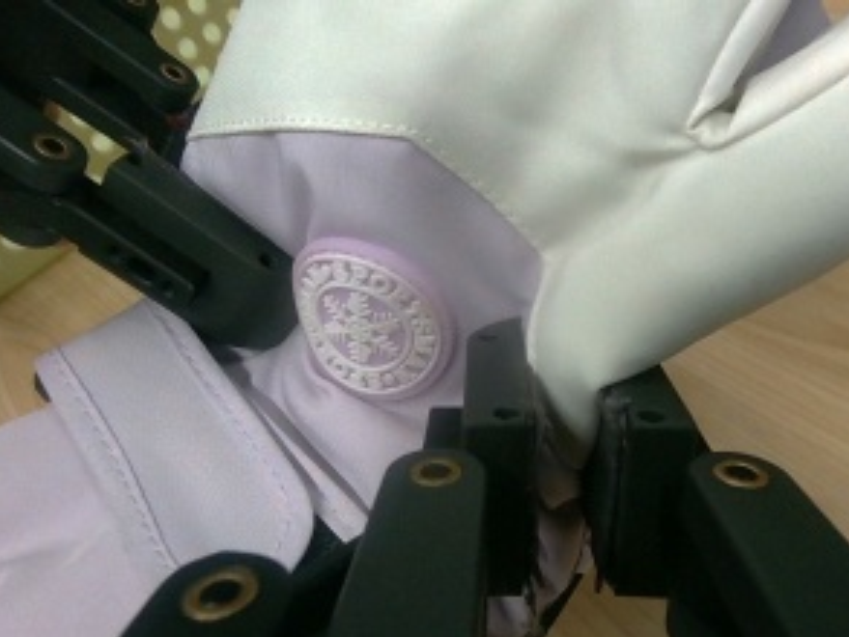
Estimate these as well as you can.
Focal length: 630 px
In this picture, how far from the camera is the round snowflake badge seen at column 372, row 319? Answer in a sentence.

From where the picture was taken, the round snowflake badge seen at column 372, row 319 is about 9.6 cm away.

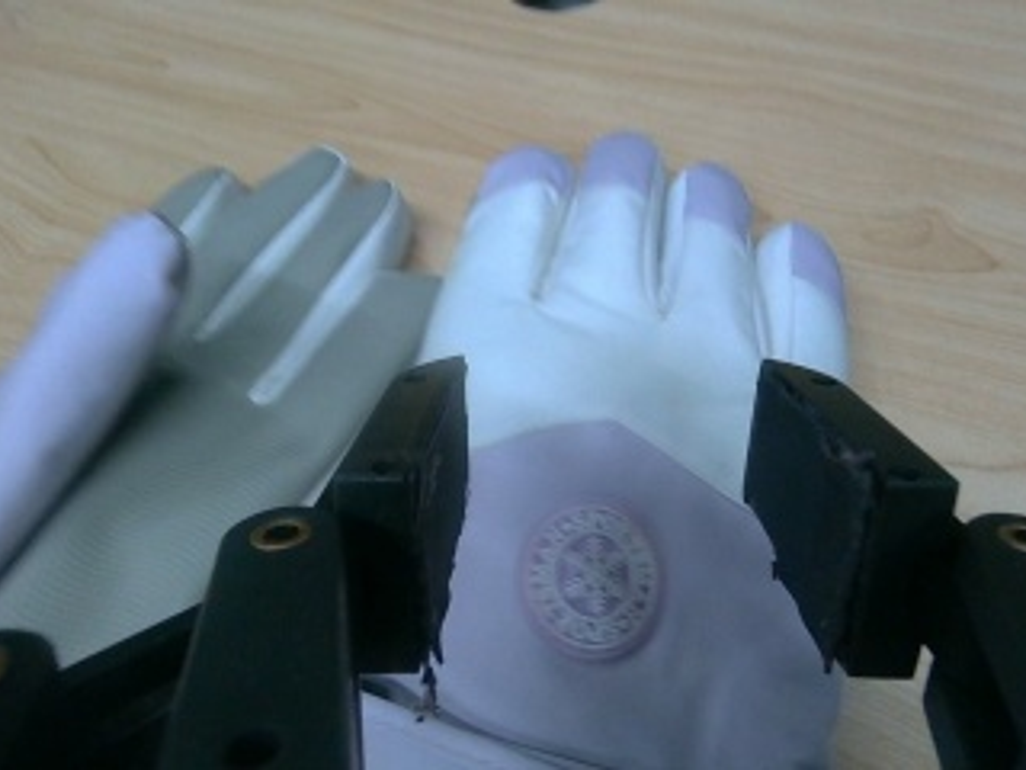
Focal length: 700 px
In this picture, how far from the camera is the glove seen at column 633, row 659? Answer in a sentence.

From where the picture was taken, the glove seen at column 633, row 659 is about 13.2 cm away.

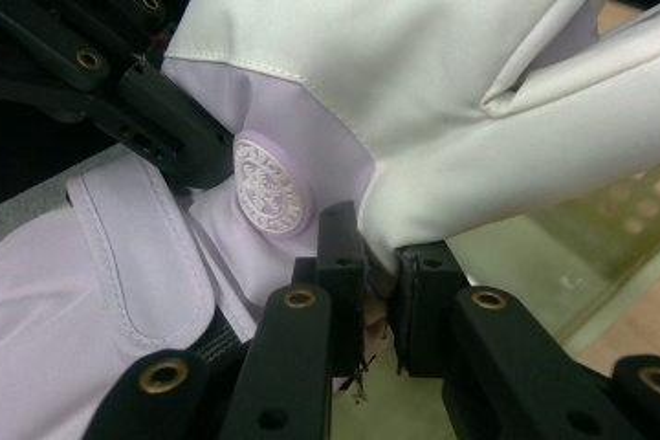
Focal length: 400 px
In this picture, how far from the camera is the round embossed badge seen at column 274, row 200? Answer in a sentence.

From where the picture was taken, the round embossed badge seen at column 274, row 200 is about 9.6 cm away.

